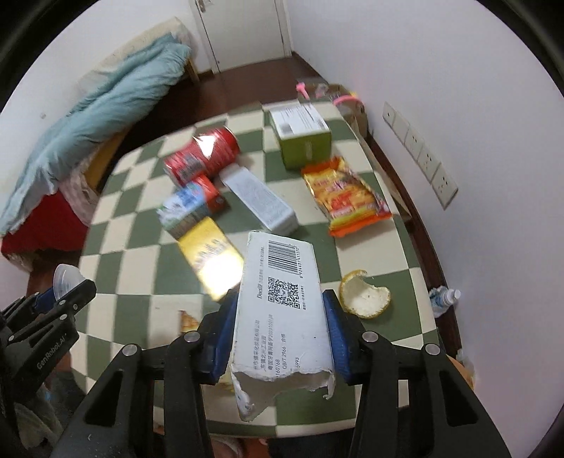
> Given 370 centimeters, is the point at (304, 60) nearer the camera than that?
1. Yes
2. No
1. Yes
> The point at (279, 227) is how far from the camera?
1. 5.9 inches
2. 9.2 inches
2. 9.2 inches
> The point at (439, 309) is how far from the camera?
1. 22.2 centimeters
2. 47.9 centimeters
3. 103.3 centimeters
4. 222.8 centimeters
2. 47.9 centimeters
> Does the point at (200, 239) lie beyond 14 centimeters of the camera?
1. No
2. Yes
2. Yes
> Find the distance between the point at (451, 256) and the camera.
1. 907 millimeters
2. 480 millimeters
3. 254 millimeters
2. 480 millimeters
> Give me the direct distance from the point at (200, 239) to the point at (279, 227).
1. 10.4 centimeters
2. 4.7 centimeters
1. 10.4 centimeters
